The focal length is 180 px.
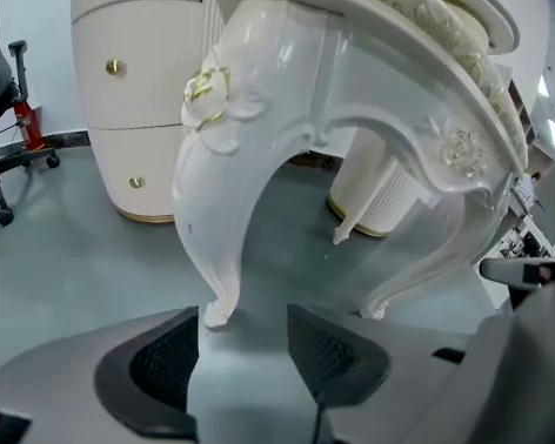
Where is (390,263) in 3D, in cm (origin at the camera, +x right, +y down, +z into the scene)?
(38.8, 13.8, 56.6)

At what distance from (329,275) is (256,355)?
261 mm

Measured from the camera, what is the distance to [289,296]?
1.248 feet

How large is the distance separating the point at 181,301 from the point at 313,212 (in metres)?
0.481

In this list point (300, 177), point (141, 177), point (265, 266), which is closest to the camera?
point (141, 177)

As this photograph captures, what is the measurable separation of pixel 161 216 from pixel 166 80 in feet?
1.035

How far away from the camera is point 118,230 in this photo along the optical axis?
356mm

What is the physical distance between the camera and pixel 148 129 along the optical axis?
0.229 m

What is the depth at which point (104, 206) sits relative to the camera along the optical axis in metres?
0.386

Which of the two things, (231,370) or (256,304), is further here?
(256,304)

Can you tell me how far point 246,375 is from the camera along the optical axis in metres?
0.247

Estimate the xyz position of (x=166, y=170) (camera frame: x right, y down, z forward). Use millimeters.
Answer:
(-219, -105, 303)

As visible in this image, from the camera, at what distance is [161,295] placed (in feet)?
0.977

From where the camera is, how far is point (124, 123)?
20.8 cm

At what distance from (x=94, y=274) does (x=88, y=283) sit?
26 mm

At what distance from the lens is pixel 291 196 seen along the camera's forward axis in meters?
0.642

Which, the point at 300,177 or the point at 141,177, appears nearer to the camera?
the point at 141,177

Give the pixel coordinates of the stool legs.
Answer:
[211, 188]
